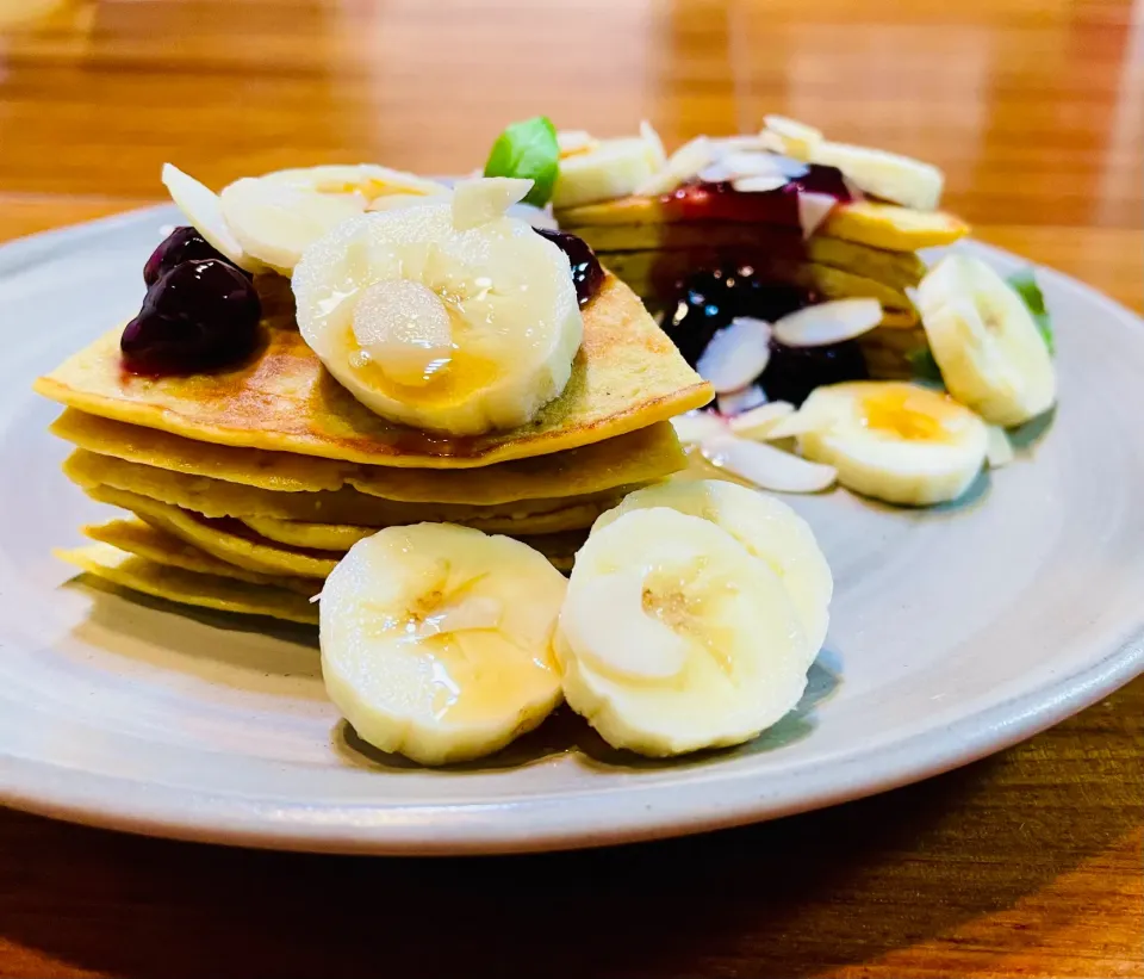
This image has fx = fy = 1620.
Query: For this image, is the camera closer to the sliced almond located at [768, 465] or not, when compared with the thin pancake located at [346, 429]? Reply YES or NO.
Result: NO
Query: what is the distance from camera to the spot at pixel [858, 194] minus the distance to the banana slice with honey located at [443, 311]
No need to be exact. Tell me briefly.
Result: Around 9 centimeters deeper.
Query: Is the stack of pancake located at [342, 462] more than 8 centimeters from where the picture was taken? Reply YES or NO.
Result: YES
